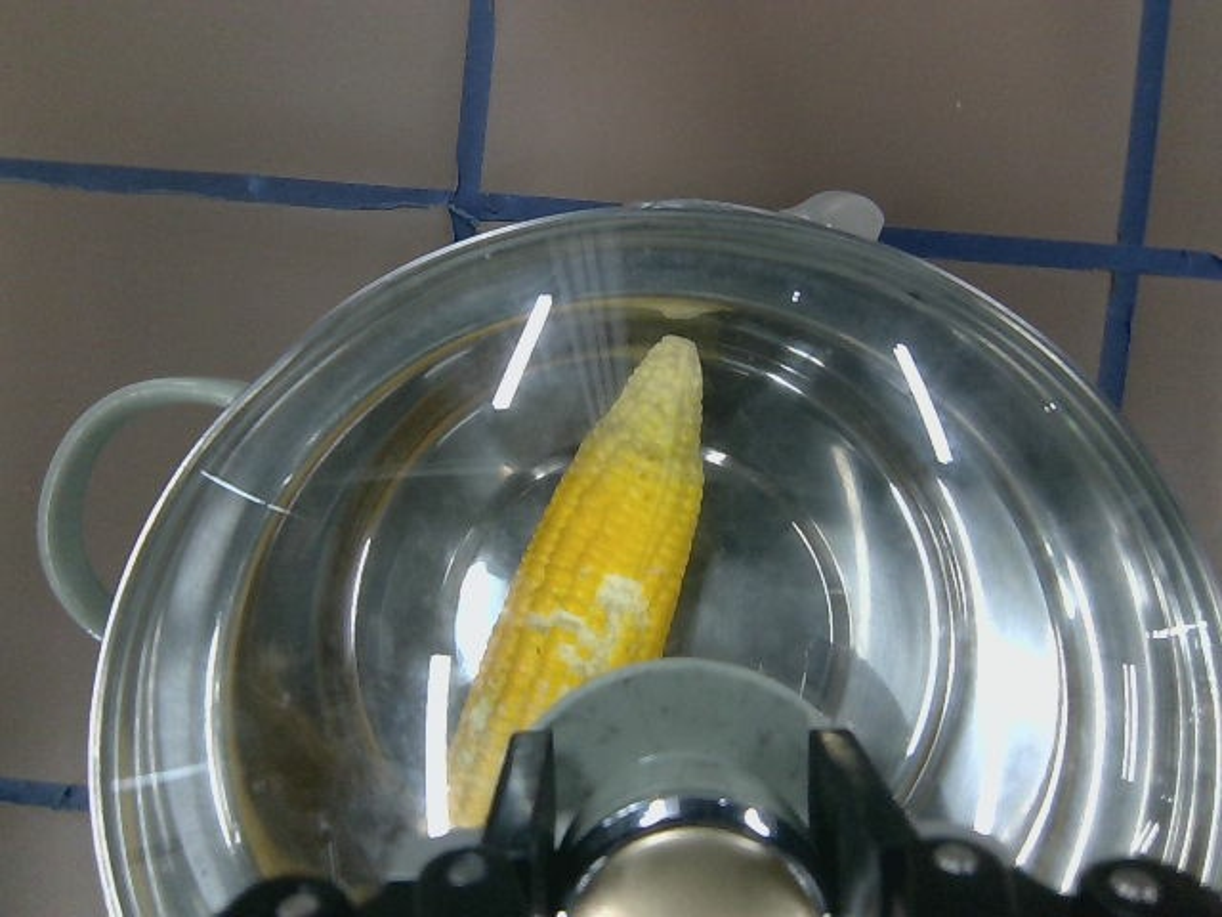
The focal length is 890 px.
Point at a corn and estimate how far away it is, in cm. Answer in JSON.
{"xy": [592, 574], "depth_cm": 23.8}
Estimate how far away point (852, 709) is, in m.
0.293
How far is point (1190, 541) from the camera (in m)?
0.195
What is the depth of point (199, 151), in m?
0.329
